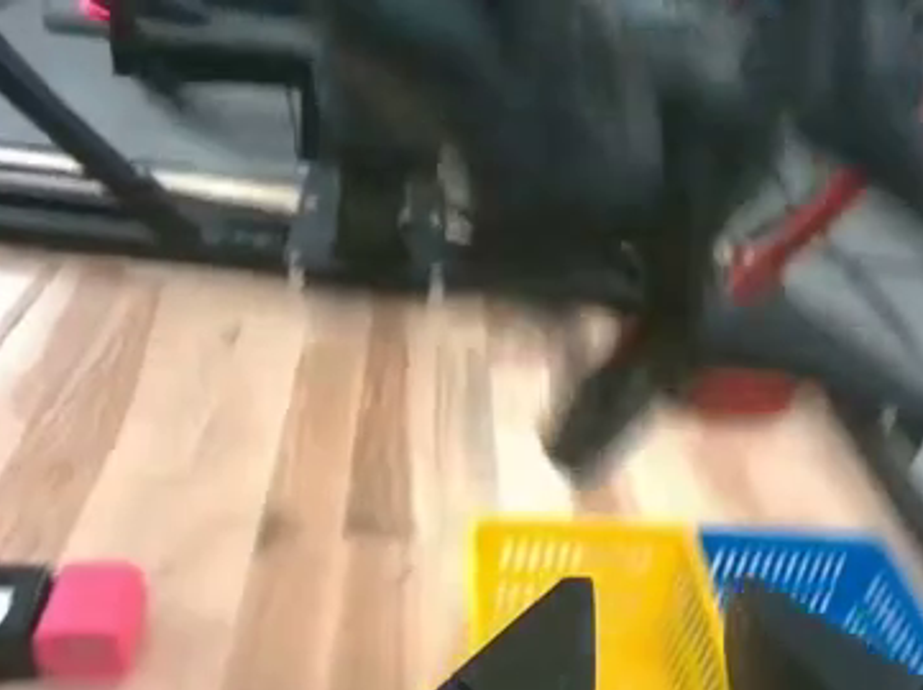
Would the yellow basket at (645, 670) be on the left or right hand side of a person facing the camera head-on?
Left.
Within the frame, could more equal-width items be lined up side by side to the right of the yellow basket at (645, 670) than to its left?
No.
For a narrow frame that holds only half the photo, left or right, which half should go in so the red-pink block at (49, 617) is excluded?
Right.
